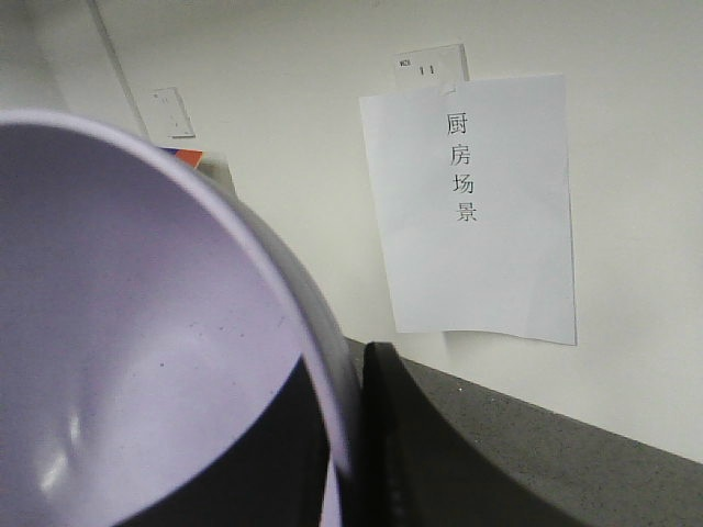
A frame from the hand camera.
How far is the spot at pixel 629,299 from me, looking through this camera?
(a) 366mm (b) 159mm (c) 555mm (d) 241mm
(c)
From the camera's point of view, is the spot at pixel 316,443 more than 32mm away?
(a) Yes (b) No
(a)
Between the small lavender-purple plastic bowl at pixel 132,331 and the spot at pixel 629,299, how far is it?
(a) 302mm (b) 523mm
(b)
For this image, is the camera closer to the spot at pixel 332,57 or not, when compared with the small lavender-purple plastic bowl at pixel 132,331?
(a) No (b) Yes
(a)
